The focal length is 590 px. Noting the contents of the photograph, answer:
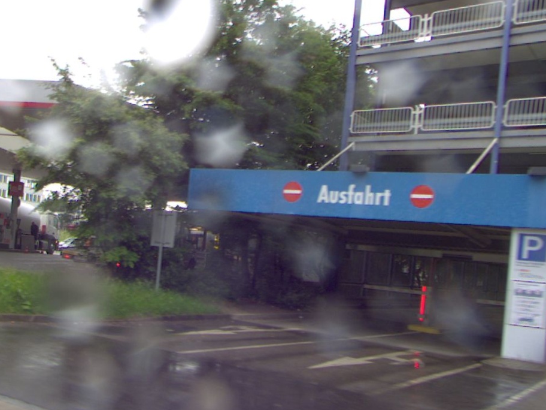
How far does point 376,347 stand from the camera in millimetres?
12815

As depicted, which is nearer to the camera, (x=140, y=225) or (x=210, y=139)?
(x=140, y=225)

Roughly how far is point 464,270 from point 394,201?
23235mm

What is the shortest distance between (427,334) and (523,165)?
24.7ft

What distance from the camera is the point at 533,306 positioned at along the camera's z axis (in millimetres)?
12568

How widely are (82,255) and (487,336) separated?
12.5m

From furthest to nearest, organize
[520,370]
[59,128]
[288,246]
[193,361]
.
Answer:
[288,246]
[59,128]
[520,370]
[193,361]

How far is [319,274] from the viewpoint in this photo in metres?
27.2

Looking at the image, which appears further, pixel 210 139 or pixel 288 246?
pixel 288 246

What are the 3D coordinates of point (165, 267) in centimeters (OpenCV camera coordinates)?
(-293, 161, 1583)

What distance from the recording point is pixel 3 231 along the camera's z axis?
30682 mm

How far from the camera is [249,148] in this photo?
55.6ft

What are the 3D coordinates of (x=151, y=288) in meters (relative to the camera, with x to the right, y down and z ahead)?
(-2.84, 1.85, 13.48)

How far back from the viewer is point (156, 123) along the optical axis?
14697 mm

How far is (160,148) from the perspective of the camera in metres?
13.7

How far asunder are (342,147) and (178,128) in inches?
281

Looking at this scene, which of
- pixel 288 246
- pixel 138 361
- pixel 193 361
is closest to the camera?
pixel 193 361

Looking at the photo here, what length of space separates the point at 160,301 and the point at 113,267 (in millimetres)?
2364

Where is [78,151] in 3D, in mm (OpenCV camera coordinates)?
(-4379, -1197, 12967)

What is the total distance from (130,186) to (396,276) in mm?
16233

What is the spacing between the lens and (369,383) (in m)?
8.56

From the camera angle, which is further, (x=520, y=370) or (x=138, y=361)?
(x=138, y=361)

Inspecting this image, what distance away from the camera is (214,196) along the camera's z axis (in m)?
14.9
